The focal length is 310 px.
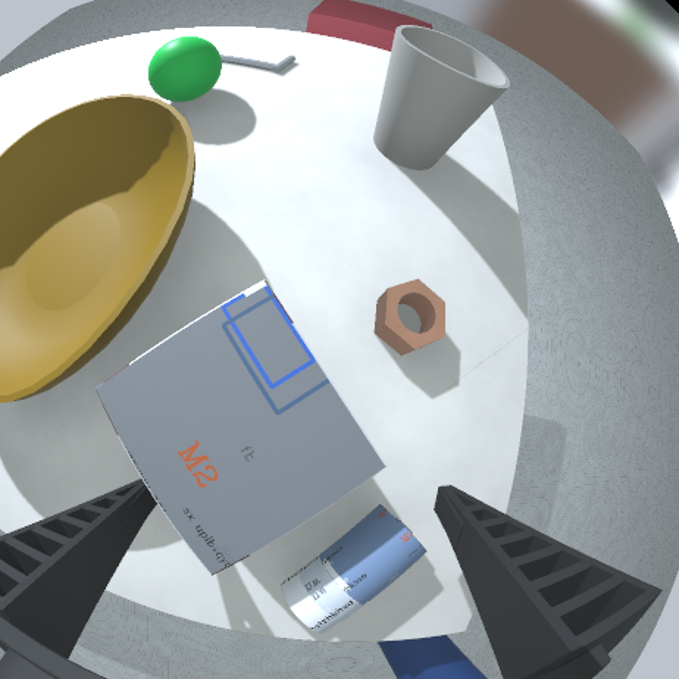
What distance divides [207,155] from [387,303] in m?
0.15

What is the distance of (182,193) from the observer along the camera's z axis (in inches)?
4.12

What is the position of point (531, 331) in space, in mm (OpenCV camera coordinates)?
(777, -44, 1104)

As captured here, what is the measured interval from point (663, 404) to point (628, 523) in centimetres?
89.5

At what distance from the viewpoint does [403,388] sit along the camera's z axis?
0.16 metres

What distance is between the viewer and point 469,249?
188 millimetres

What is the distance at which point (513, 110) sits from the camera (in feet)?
5.27

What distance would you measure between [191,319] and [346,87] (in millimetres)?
235

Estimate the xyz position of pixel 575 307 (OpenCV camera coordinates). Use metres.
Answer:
(1.144, -0.173, 1.215)

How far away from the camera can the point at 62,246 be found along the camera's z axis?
130 mm

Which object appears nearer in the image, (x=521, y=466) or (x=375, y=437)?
(x=375, y=437)

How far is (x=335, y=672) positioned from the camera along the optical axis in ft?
2.12

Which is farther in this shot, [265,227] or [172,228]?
[265,227]

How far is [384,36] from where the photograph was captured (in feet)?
3.02

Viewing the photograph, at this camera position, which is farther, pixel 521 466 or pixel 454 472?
pixel 521 466

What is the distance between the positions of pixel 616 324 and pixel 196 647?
8.018 ft

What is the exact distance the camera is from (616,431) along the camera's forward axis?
113.7 centimetres
